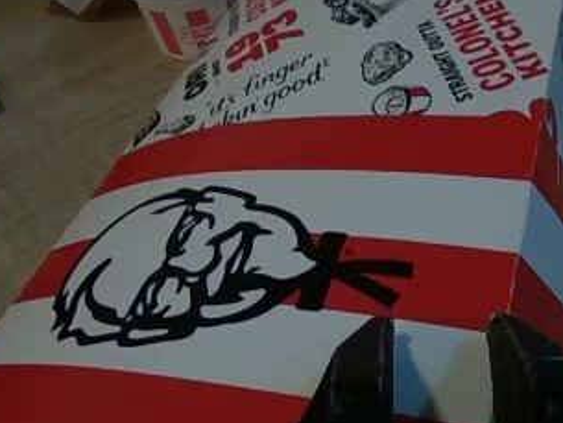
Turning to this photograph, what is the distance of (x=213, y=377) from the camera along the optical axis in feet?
0.417

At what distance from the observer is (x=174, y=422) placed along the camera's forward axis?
124 millimetres

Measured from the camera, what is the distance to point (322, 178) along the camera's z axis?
0.152 meters

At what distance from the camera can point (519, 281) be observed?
12.1 centimetres

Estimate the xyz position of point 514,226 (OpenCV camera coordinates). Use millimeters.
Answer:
(41, 3, 127)

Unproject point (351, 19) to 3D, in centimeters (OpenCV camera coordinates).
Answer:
(1.8, -4.8, 19.1)

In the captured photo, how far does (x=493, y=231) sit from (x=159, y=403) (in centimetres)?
6.4

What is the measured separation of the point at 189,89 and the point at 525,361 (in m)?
0.140

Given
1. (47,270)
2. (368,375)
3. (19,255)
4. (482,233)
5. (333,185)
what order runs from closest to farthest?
(368,375)
(482,233)
(333,185)
(47,270)
(19,255)

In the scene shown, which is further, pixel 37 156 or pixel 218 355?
pixel 37 156

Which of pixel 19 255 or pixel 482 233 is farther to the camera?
pixel 19 255

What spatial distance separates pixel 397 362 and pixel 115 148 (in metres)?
0.242

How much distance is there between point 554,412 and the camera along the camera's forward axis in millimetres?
79

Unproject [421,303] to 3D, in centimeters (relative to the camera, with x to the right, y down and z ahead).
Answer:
(2.3, 1.5, 12.2)

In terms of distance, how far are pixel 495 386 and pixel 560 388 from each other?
0.86 inches

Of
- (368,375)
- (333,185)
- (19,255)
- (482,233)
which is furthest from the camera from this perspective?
(19,255)

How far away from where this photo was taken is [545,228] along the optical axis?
13.3 cm

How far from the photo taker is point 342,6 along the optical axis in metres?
0.199

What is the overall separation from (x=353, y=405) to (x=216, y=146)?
9.9 centimetres

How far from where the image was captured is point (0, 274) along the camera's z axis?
291 millimetres

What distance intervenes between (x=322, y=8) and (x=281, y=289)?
0.317 ft

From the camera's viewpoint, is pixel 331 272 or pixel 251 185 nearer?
pixel 331 272

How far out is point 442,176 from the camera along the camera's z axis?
0.141 metres
